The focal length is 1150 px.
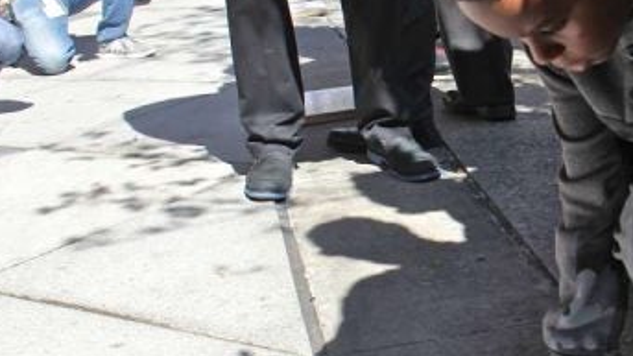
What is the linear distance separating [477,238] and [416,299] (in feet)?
1.24

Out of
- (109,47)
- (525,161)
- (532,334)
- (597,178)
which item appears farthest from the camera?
(109,47)

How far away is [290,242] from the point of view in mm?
3068

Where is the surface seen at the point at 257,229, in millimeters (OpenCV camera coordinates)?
(-159, 143, 3212)

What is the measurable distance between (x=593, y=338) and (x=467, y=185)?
5.13ft

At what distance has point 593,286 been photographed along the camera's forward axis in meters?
1.80

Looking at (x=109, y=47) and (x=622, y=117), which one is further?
(x=109, y=47)

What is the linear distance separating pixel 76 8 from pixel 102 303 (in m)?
4.18

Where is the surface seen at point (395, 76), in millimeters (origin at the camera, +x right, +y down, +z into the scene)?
(242, -306, 3507)

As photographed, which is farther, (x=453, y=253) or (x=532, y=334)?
(x=453, y=253)

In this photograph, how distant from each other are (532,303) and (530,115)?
1.62 meters

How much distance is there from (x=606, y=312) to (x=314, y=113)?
8.26ft

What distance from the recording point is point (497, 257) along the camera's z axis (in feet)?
8.99

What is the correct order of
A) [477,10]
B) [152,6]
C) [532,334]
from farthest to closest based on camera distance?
[152,6]
[532,334]
[477,10]

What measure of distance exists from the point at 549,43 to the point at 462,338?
1.02 metres

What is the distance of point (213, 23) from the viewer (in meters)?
7.29

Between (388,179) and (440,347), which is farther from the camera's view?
(388,179)

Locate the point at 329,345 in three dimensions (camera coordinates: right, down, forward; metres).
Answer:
(0.03, 0.35, 2.41)

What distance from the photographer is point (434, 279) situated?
2668mm

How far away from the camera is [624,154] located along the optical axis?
1861 mm

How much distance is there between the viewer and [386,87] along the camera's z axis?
3.50 metres

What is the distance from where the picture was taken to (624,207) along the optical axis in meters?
1.86

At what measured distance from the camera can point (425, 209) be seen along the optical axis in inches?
124
